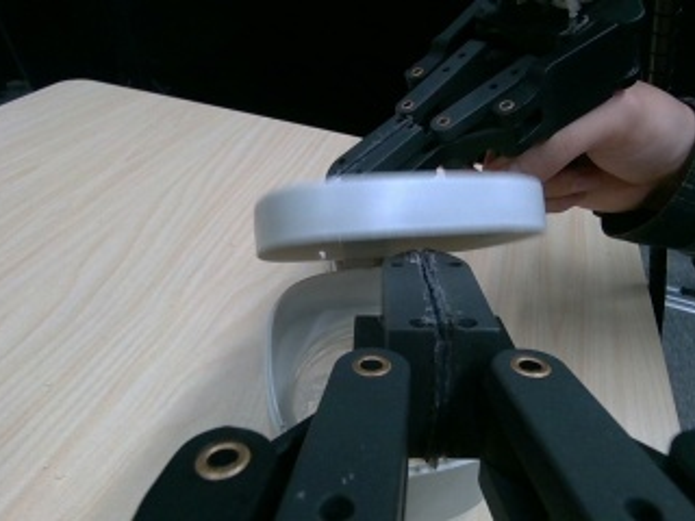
> How far from the camera would you say the spot at pixel x=500, y=24 is? Reply in plain English.
Maybe 18.1 centimeters.
> From where this photo was taken, how far away is the spot at pixel x=511, y=496? Reply in plain English.
6.6 centimeters or so.
> From the spot at pixel x=120, y=350, how far is the spot at pixel x=465, y=255? Reply in plain English.
approx 23.0 centimeters
> distance camera the spot at pixel x=190, y=53
Reply in plain English.
143.1 centimeters, roughly.
> how far away is the spot at pixel x=622, y=250 from the camera in this shot
Reply in plain English.
Looks like 35.7 centimeters.
